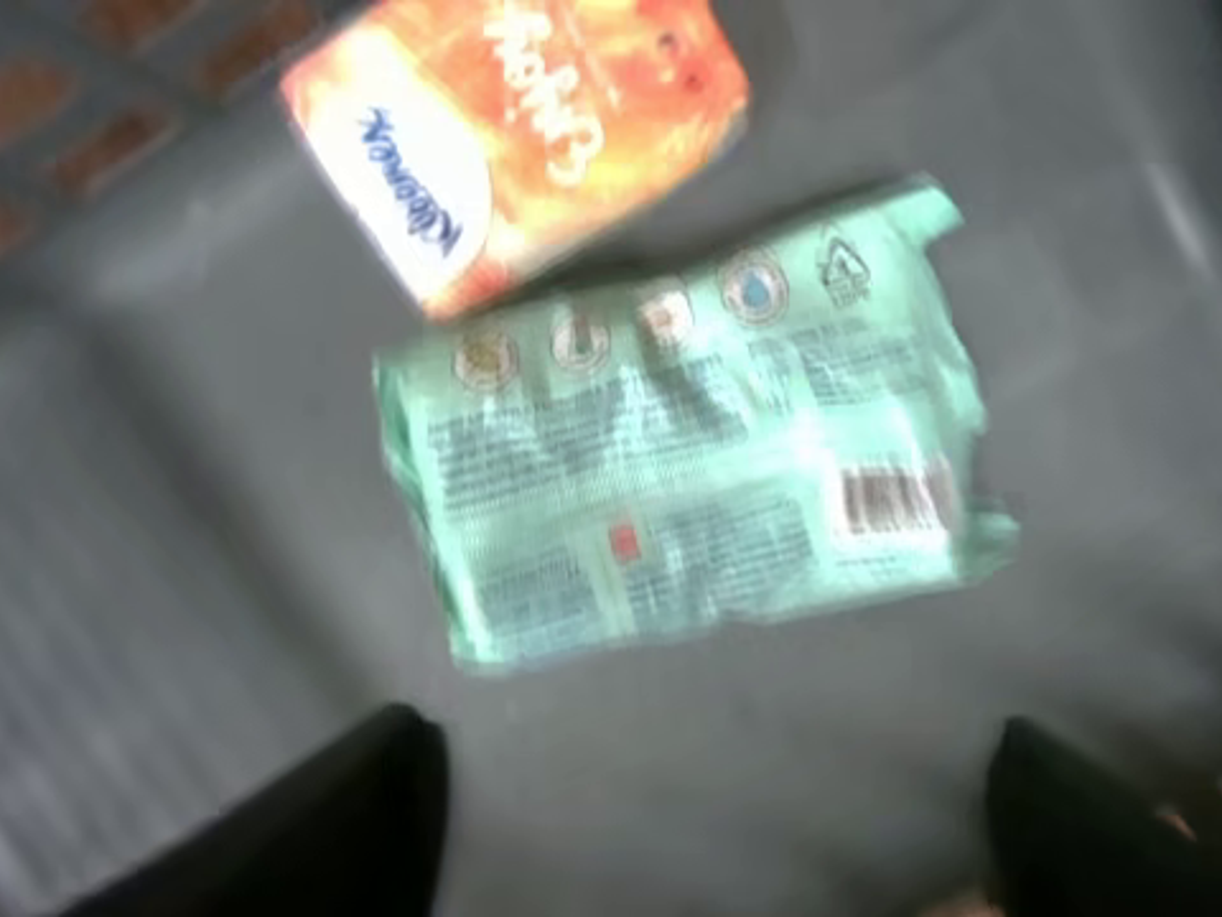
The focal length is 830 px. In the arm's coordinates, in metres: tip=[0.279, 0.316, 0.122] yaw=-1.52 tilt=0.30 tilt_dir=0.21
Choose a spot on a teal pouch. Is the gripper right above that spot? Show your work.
Teal pouch: pixel (683, 441)
Where the gripper would land: (726, 561)
Error right in the picture ≈ -0.009 m
Error up in the picture ≈ 0.025 m
Picture right, in the arm's axes = (cos(yaw), sin(yaw)) = (cos(-1.52), sin(-1.52)) = (0.051, -0.999)
Picture up, in the arm's axes = (-sin(yaw), cos(yaw)) = (0.999, 0.051)
Move = error right × picture right + error up × picture up = -0.009 × (0.051, -0.999) + 0.025 × (0.999, 0.051) = (0.025, 0.010) m
New position = tip + move = (0.279, 0.316) + (0.025, 0.010) = (0.304, 0.326) m
Distance to move = √(0.025² + 0.010²) = 0.027 m
Lined up (within 0.02 m)? 0.027 ≥ 0.02, so no
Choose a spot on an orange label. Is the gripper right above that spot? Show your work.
Orange label: pixel (507, 118)
Where the gripper would land: (726, 561)
Error right in the picture ≈ -0.041 m
Error up in the picture ≈ 0.086 m
Picture right, in the arm's axes = (cos(yaw), sin(yaw)) = (cos(-1.52), sin(-1.52)) = (0.051, -0.999)
Picture up, in the arm's axes = (-sin(yaw), cos(yaw)) = (0.999, 0.051)
Move = error right × picture right + error up × picture up = -0.041 × (0.051, -0.999) + 0.086 × (0.999, 0.051) = (0.084, 0.045) m
New position = tip + move = (0.279, 0.316) + (0.084, 0.045) = (0.363, 0.361) m
Distance to move = √(0.084² + 0.045²) = 0.095 m
Lined up (within 0.02 m)? 0.095 ≥ 0.02, so no
